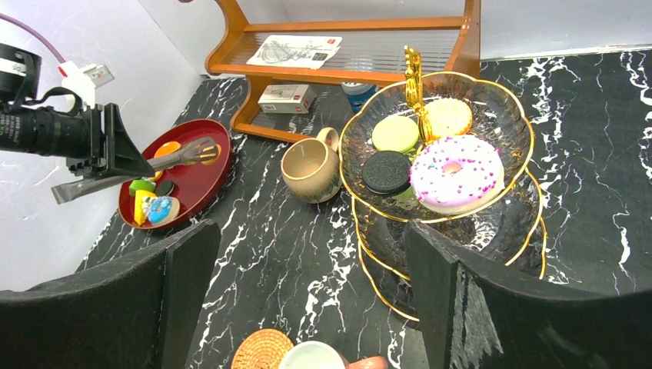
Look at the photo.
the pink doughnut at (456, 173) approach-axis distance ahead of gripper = 0.081 m.
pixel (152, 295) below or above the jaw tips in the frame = Below.
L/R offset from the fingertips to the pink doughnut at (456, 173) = 0.104 m to the right.
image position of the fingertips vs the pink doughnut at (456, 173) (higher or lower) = Lower.
